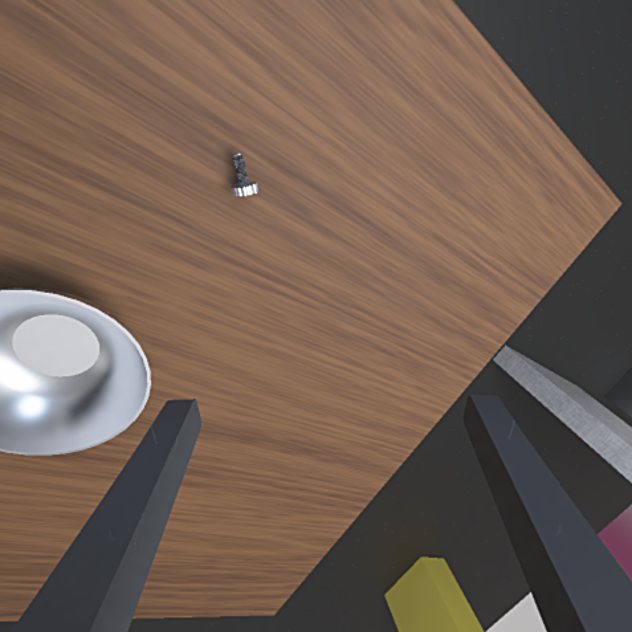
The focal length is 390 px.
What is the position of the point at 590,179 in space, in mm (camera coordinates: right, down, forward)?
(338, -168, 478)

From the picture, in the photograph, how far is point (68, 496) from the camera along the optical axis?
1.613 feet

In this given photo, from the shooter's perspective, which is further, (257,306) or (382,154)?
(257,306)

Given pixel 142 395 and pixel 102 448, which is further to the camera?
pixel 102 448

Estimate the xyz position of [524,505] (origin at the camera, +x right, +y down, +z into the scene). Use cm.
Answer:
(3.9, 3.5, 7.1)

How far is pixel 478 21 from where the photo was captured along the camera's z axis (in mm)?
1187

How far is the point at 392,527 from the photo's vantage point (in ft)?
8.012

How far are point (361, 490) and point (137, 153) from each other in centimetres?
58.4

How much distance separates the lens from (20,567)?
527 mm

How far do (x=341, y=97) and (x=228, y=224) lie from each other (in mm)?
155

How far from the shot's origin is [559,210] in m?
0.487

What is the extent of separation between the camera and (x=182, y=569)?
62.4cm

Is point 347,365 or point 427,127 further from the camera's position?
point 347,365

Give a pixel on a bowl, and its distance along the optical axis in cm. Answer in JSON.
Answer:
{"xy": [45, 372], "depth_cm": 40.4}

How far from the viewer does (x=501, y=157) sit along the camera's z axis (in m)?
0.431

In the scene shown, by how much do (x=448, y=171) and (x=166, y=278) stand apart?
1.034 ft

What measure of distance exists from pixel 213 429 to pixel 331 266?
0.849 ft

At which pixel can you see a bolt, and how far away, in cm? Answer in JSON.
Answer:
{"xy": [243, 178], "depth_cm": 35.6}

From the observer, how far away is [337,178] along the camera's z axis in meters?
0.394
